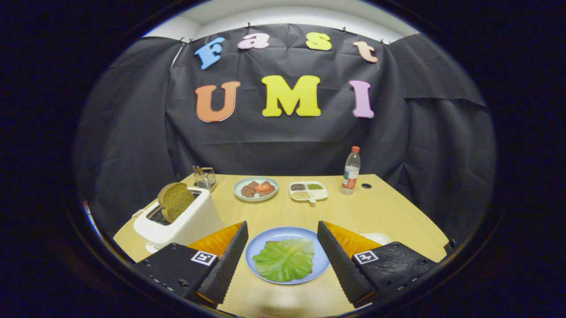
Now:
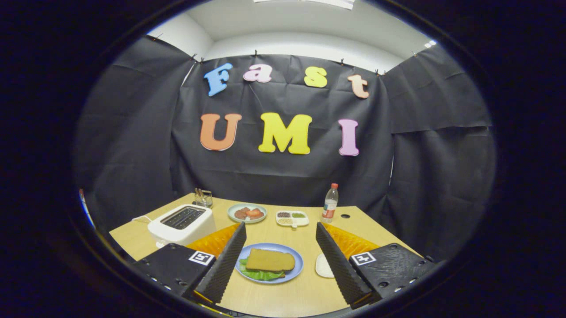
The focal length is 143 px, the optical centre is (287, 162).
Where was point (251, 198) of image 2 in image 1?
[259, 170]
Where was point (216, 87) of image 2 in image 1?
[208, 60]
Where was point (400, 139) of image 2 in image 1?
[414, 105]
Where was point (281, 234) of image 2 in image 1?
[297, 212]
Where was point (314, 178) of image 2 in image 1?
[328, 143]
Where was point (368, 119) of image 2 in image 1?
[380, 83]
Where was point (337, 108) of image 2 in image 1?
[345, 70]
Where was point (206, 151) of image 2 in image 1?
[204, 124]
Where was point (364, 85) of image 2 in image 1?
[371, 51]
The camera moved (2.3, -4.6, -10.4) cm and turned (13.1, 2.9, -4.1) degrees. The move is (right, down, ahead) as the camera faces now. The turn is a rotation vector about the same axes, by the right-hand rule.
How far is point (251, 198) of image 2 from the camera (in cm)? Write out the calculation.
Match in image 1: (259, 170)
Lens distortion: too large to triangulate
Depth ≈ 95.4 cm
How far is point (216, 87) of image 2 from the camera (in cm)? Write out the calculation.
Match in image 1: (208, 60)
Lens distortion: too large to triangulate
Depth ≈ 86.6 cm
